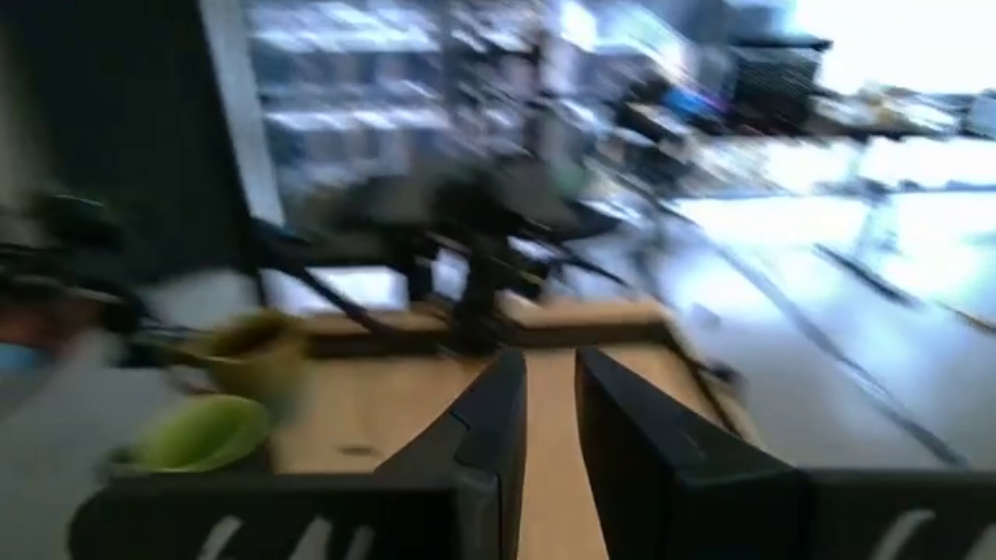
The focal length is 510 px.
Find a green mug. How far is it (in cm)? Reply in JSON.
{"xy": [196, 433], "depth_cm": 44.3}
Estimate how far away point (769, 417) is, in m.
2.213
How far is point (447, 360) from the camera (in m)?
0.909
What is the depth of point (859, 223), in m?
3.978
